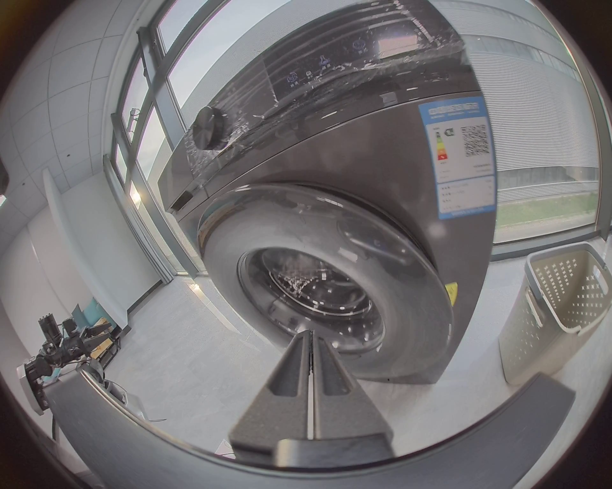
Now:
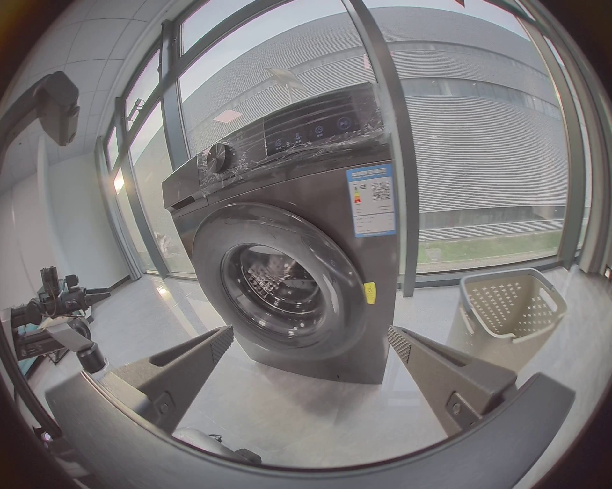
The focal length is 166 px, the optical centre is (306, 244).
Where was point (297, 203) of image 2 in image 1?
[338, 171]
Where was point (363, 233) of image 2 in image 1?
[451, 211]
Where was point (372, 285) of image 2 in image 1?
[454, 286]
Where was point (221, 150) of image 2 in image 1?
[208, 117]
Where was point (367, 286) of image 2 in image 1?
[448, 288]
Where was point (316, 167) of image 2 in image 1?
[366, 103]
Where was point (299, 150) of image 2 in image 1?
[330, 78]
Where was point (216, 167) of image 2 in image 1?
[205, 141]
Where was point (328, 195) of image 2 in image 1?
[391, 150]
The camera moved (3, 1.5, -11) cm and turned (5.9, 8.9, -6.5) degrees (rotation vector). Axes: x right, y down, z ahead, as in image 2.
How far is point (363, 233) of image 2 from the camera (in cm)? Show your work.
Same point in image 1: (451, 211)
Lens distortion: too large to triangulate
Depth ≈ 26.5 cm
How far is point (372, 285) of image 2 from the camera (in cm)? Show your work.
Same point in image 1: (454, 286)
Lens distortion: too large to triangulate
Depth ≈ 29.9 cm
